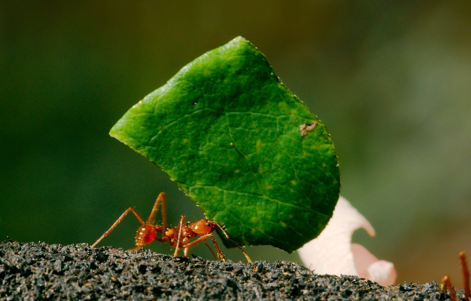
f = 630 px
the red-orange ant near <173, 233> depth (from camera) - 62 mm
breadth of the red-orange ant near <173, 233> - 6 mm
line length the pale pink object near <343, 249> to the red-orange ant near <173, 233> - 18 mm
